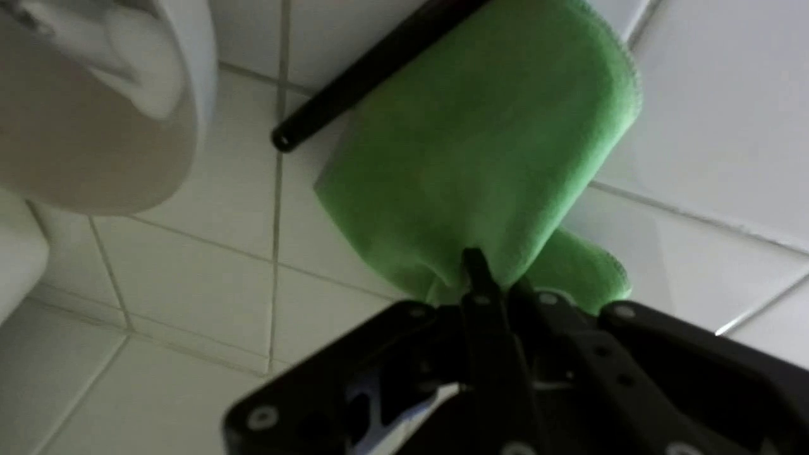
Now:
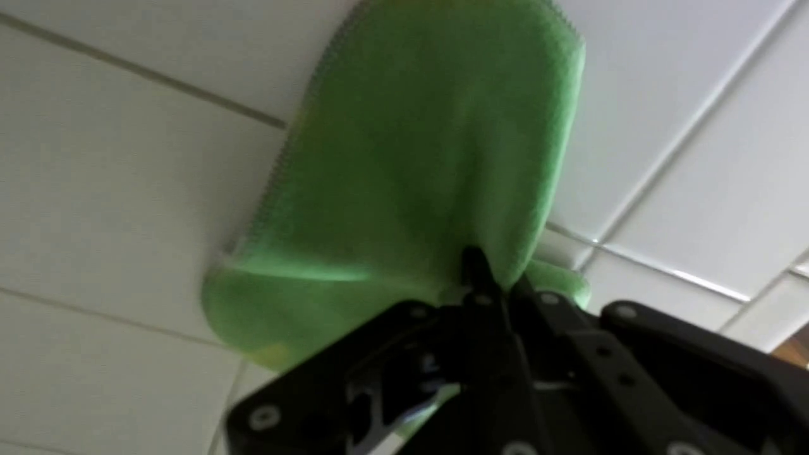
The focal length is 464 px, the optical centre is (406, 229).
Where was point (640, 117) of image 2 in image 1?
out of view
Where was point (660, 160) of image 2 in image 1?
out of view
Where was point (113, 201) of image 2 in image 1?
hidden
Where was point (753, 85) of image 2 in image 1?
out of view
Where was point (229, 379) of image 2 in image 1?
hidden
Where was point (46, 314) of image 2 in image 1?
[319, 284]
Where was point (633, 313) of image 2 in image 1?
on the gripper
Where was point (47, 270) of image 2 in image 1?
[324, 256]
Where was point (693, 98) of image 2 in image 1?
out of view
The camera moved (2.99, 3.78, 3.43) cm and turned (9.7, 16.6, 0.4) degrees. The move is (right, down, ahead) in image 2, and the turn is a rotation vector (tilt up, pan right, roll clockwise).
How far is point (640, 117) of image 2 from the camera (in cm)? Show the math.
In image 1: out of view, so can't triangulate
Depth by eye: about 15.2 cm
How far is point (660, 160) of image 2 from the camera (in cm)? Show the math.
In image 1: out of view, so can't triangulate
Depth by eye: about 16.0 cm
